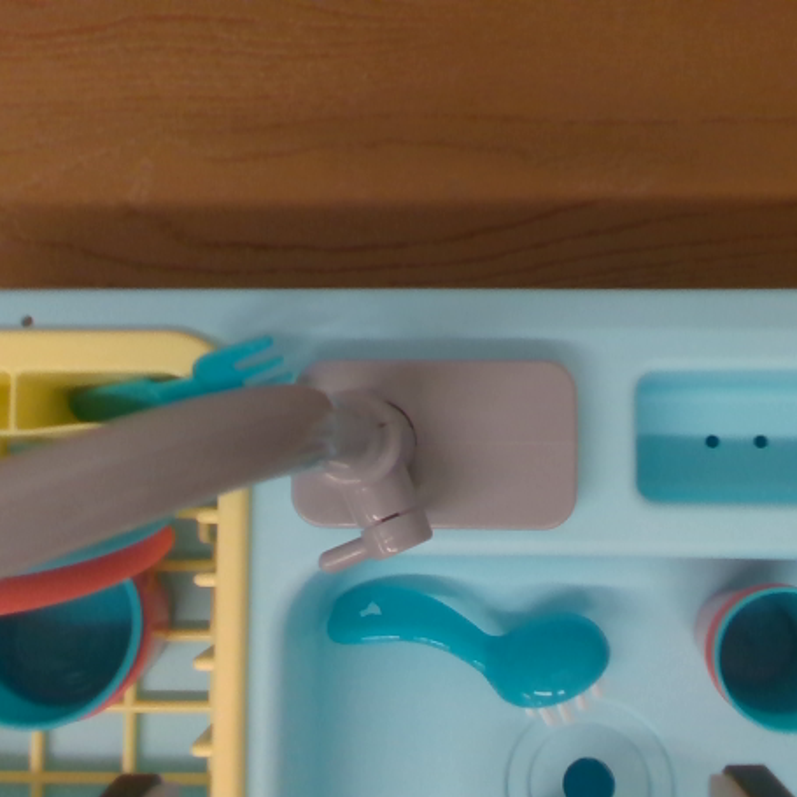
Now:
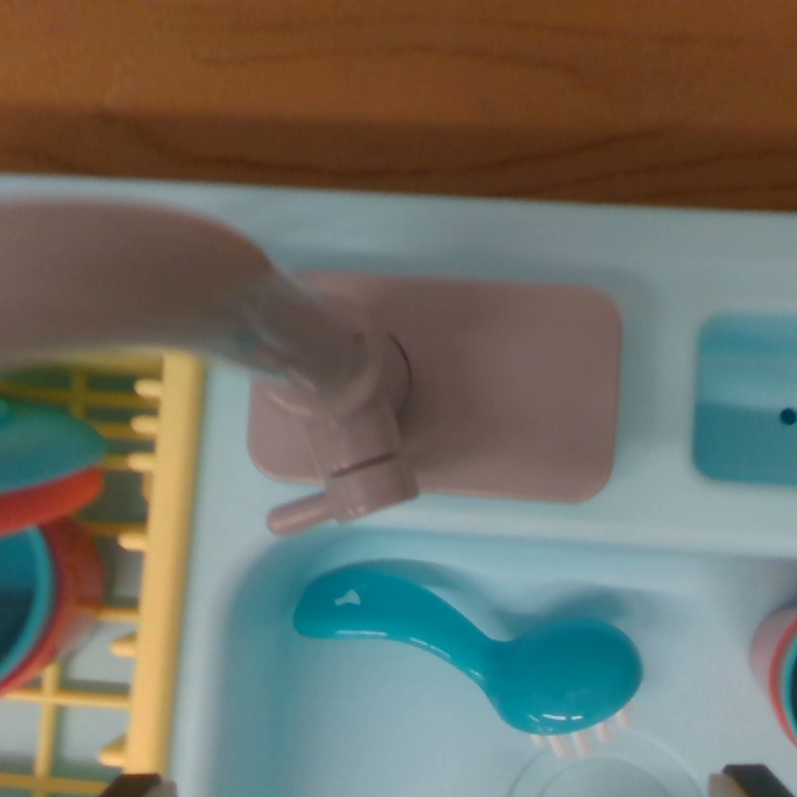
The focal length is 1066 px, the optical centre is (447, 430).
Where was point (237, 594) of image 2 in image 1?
[288, 615]
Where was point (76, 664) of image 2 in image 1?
[149, 678]
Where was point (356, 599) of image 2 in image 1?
[377, 610]
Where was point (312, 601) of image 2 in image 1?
[341, 613]
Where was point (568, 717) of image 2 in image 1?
[553, 692]
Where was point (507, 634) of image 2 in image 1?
[500, 630]
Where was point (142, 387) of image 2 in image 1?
hidden
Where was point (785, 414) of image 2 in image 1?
[709, 440]
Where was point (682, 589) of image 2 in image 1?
[637, 583]
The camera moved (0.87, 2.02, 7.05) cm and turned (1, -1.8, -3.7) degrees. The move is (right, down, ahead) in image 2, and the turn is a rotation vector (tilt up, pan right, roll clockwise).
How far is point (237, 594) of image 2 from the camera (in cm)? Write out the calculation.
In image 1: (288, 615)
Lens distortion: small
Without the rotation = (288, 615) rotated by (-1, 1.8, 3.7) degrees = (309, 624)
Disparity in x = 309 - 237 = 72 px
Pixels from centre = 309 - 447 = -138 px
Depth = (focal length * move right - pixels from centre * move ahead) / disparity = (1066 * 0.87 - (-138) * 7.05) / 72 = (927.42 - (-972.9)) / 72 = 1900.32 / 72 = 26.4 cm
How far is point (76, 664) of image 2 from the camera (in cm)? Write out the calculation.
In image 1: (149, 678)
Lens distortion: small
Without the rotation = (149, 678) rotated by (-1, 1.8, 3.7) degrees = (168, 677)
Disparity in x = 168 - 76 = 92 px
Pixels from centre = 168 - 447 = -279 px
Depth = (focal length * move right - pixels from centre * move ahead) / disparity = (1066 * 0.87 - (-279) * 7.05) / 92 = (927.42 - (-1966.95)) / 92 = 2894.37 / 92 = 31.5 cm
